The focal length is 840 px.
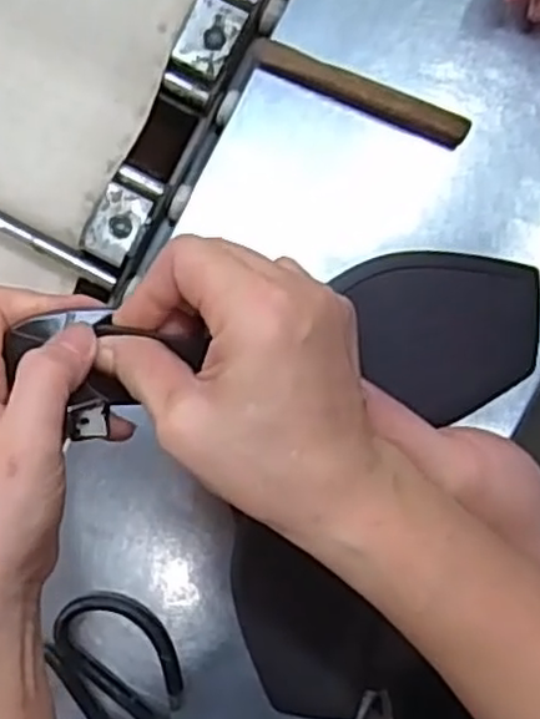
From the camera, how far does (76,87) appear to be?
1.788 feet

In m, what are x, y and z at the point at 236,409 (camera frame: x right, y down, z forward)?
(-0.012, 0.017, 0.284)

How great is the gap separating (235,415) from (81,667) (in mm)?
277

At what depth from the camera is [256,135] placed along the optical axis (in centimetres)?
51.6

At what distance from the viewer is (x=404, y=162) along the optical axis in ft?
1.718

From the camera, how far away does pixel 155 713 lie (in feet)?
1.585

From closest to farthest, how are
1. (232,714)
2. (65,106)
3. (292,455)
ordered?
(292,455) → (232,714) → (65,106)

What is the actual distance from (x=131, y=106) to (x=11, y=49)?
0.088 meters

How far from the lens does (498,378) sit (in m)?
0.402

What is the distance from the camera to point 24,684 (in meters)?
0.314

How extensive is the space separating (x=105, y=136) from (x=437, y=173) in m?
0.208

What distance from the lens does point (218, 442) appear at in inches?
11.33

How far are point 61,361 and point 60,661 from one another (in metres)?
0.255

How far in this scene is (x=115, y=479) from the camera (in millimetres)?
494

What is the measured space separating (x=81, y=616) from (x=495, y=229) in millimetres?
336

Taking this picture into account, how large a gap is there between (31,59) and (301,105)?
18.1 cm

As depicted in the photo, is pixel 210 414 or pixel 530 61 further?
pixel 530 61

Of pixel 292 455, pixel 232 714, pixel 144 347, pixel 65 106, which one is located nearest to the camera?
pixel 292 455

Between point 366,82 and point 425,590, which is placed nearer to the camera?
point 425,590

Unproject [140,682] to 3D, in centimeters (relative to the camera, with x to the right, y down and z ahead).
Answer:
(-7.8, 19.3, 48.7)

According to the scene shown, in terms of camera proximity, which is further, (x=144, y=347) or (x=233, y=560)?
(x=233, y=560)

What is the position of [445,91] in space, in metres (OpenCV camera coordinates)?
(0.100, -0.156, 0.522)

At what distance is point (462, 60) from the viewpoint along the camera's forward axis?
0.525 m
